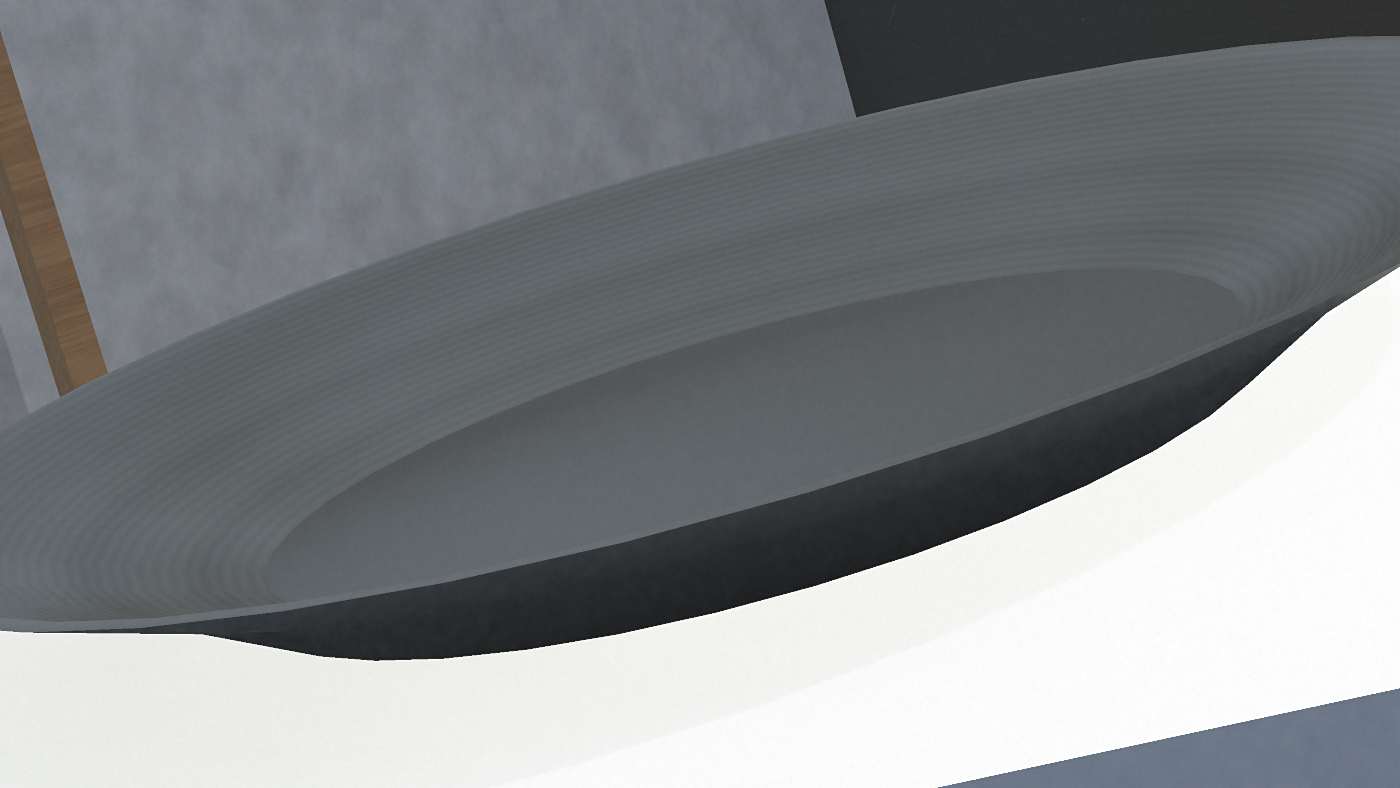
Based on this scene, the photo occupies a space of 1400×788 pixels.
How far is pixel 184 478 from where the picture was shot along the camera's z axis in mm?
609

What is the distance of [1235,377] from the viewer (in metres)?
0.518

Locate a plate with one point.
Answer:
[718, 368]

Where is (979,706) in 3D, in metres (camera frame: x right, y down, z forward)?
(0.028, 0.031, 0.450)

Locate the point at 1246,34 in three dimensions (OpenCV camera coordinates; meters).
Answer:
(0.553, -0.364, 4.608)

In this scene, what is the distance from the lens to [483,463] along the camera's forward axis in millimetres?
600

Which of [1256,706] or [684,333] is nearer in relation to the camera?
[1256,706]

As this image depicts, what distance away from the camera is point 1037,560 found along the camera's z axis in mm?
496

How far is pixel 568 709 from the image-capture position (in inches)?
19.29

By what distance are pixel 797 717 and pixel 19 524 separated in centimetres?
15.7

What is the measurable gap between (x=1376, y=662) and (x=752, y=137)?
440.6cm

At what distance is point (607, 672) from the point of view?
500 millimetres

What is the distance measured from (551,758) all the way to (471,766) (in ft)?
0.033

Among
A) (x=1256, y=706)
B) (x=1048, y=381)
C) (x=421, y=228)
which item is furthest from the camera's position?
(x=421, y=228)

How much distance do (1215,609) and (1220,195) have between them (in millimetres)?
158

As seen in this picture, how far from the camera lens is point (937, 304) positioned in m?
0.618

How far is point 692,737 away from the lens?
467mm

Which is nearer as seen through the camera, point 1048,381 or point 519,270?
point 1048,381
